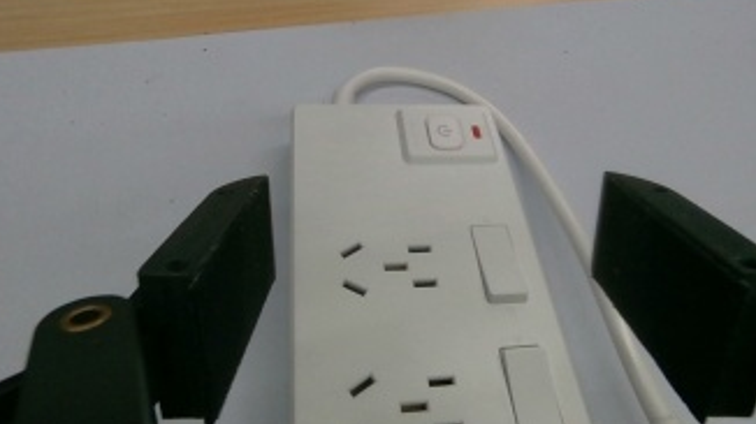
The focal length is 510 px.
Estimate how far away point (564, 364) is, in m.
0.154
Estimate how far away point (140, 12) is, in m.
0.301
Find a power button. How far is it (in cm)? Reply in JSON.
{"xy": [444, 126], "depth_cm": 20.5}
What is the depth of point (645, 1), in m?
0.334
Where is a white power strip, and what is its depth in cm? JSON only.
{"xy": [437, 374], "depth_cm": 14.8}
